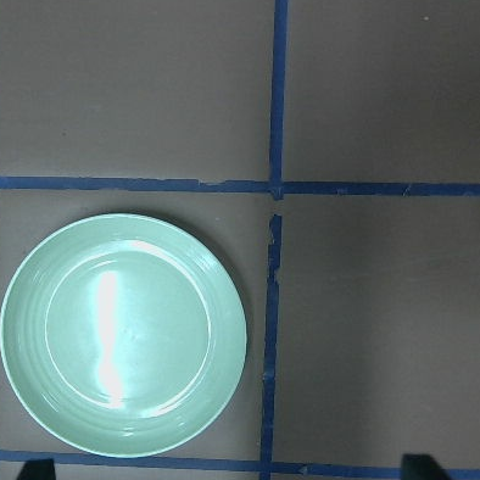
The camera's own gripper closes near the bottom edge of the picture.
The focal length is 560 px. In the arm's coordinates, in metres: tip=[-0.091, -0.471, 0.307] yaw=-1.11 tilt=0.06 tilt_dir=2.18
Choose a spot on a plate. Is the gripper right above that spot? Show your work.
Plate: at (121, 331)
Going straight down, the gripper lands at: (216, 293)
Error right in the picture ≈ -0.082 m
Error up in the picture ≈ -0.033 m
Picture right, in the arm's axes = (cos(yaw), sin(yaw)) = (cos(-1.11), sin(-1.11)) = (0.445, -0.896)
Picture up, in the arm's axes = (-sin(yaw), cos(yaw)) = (0.896, 0.445)
Move = error right * picture right + error up * picture up = -0.082 * (0.445, -0.896) + (-0.033) * (0.896, 0.445) = (-0.066, 0.059) m
Goal = tip + move = (-0.091, -0.471) + (-0.066, 0.059) = (-0.157, -0.412) m
Distance to move = sqrt((-0.066)^2 + 0.059^2) = 0.089 m
Lined up (within 0.02 m)? 0.089 >= 0.02, so no
